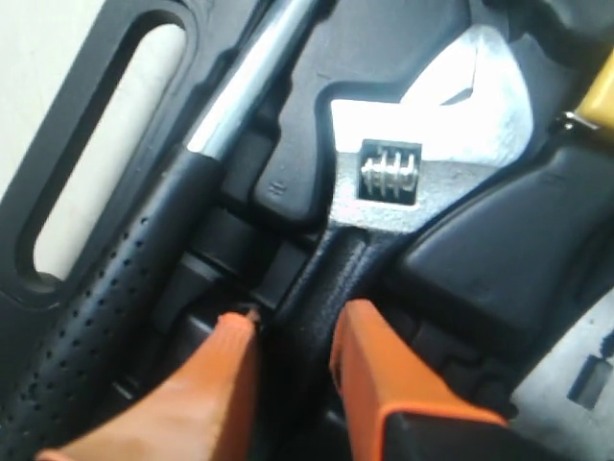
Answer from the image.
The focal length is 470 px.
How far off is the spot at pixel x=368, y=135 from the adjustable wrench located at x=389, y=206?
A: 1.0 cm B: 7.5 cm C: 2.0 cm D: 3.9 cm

C

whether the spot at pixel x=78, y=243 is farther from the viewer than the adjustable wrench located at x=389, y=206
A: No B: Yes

B

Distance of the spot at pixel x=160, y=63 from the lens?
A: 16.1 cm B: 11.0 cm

A

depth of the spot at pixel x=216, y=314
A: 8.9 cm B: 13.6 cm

B

